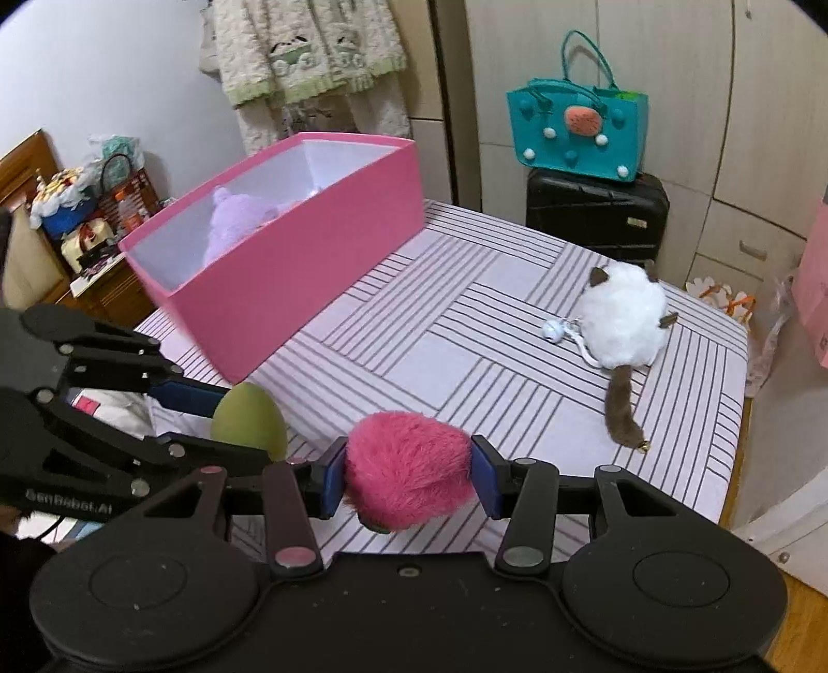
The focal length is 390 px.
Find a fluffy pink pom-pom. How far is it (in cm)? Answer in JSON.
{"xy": [407, 464], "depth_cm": 12.7}
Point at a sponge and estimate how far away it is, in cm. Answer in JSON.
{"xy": [248, 417], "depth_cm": 16.2}
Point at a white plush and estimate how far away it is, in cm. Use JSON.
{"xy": [619, 311], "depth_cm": 23.6}
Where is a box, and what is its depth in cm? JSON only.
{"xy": [355, 192], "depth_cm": 31.8}
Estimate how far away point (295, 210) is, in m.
0.277
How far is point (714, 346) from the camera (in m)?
0.267
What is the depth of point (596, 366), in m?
0.271
